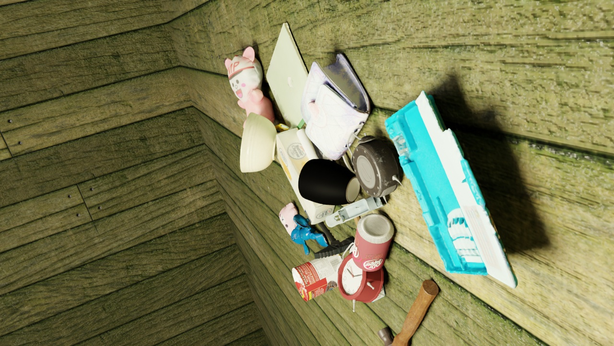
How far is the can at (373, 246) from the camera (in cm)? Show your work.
Opposite edges: (381, 214), (362, 269)
True size ≈ 10.7 cm
Size in pixels = √((381 − 362)² + (269 − 214)²) = 58 px
Focal length ≈ 440 px
Distance = focal length × true size ÷ size in pixels = 440 × 10.7 ÷ 58 = 81.2 cm
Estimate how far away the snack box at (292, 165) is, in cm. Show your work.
Opposite edges: (278, 132), (324, 220)
True size ≈ 23.2 cm
Size in pixels = √((324 − 278)² + (220 − 132)²) = 99 px
Distance = focal length × true size ÷ size in pixels = 440 × 23.2 ÷ 99 = 103.1 cm
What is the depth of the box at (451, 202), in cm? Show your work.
Opposite edges: (422, 91), (504, 284)
True size ≈ 25.1 cm
Size in pixels = √((504 − 422)² + (284 − 91)²) = 210 px
Distance = focal length × true size ÷ size in pixels = 440 × 25.1 ÷ 210 = 52.6 cm
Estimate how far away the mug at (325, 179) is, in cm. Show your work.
Opposite edges: (298, 182), (359, 182)
True size ≈ 11.8 cm
Size in pixels = 359 − 298 = 61 px
Distance = focal length × true size ÷ size in pixels = 440 × 11.8 ÷ 61 = 85.1 cm
